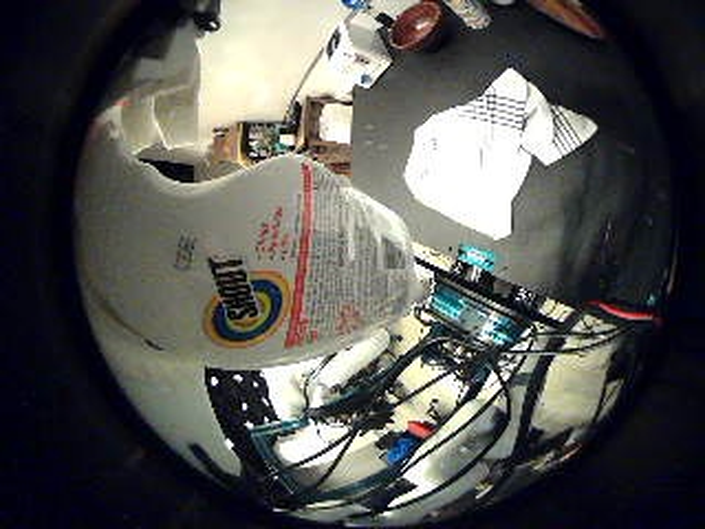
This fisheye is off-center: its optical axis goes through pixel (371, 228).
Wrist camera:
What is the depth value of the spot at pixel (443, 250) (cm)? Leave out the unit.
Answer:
41.2
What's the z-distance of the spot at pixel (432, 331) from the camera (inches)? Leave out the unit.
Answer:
23.8
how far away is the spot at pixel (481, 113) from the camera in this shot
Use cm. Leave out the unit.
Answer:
22.7
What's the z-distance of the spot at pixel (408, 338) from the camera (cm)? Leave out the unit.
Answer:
168.6
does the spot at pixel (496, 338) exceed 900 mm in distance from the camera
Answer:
No.
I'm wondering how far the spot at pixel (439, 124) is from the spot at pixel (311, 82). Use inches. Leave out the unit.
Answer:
46.2
